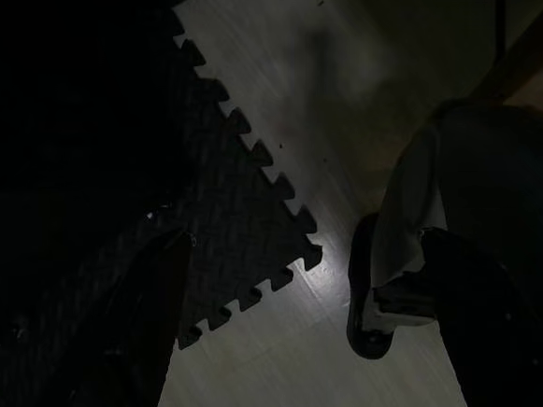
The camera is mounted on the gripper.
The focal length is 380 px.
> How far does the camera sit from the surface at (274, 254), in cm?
56.9
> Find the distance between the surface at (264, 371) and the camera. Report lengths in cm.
59.0
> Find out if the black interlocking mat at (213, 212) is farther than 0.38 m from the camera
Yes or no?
Yes
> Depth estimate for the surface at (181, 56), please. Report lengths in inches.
22.9
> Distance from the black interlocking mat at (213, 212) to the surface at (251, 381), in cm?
27.0
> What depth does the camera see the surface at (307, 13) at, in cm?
55.8
